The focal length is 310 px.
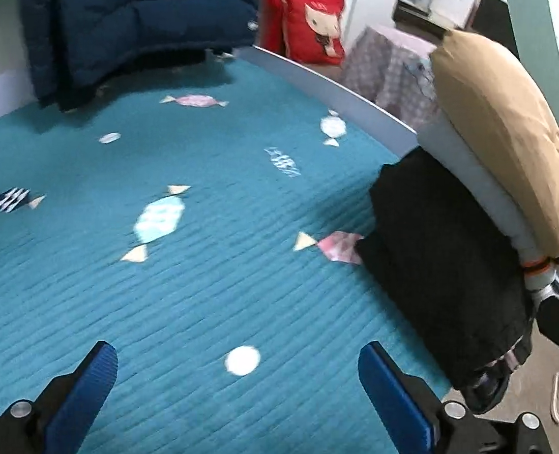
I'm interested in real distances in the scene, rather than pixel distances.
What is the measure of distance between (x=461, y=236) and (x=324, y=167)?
0.37 m

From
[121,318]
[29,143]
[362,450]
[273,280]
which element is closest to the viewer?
[362,450]

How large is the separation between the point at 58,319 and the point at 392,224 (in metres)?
0.48

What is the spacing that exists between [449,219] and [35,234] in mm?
620

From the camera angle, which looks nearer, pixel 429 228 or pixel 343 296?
pixel 429 228

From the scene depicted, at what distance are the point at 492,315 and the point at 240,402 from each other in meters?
0.32

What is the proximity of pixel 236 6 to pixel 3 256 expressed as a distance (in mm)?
738

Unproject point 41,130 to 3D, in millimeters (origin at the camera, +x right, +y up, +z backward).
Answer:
(-593, 268, -596)

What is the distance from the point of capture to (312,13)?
106.4 cm

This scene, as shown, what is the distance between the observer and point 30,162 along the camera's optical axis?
1.687ft

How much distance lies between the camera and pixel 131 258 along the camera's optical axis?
0.42 m

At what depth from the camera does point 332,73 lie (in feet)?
3.77

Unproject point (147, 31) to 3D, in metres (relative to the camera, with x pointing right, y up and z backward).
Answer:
(-0.287, 0.470, -0.576)

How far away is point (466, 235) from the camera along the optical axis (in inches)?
12.95

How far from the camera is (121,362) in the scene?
1.040ft

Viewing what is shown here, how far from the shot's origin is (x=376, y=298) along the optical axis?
453mm

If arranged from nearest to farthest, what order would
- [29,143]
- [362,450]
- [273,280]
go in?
[362,450] → [273,280] → [29,143]

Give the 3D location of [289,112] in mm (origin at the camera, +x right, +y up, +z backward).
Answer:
(32, 309, -796)

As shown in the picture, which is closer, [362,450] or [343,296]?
[362,450]

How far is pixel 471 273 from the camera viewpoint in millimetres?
321

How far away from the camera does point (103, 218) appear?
456 mm

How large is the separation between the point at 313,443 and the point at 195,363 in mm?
175

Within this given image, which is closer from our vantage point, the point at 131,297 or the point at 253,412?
the point at 253,412
